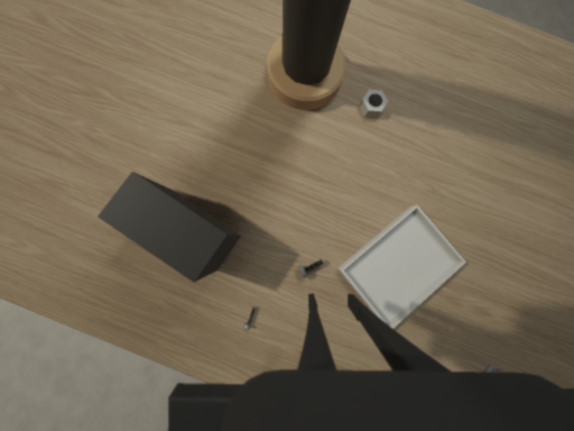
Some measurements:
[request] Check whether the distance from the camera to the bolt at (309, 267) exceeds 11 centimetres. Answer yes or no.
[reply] yes
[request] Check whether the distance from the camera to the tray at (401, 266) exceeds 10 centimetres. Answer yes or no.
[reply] yes
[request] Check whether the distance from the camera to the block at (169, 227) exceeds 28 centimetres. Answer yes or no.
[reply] no
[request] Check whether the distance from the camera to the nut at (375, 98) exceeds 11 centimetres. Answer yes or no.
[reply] yes
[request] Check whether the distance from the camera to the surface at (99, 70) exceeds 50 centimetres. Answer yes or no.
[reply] no
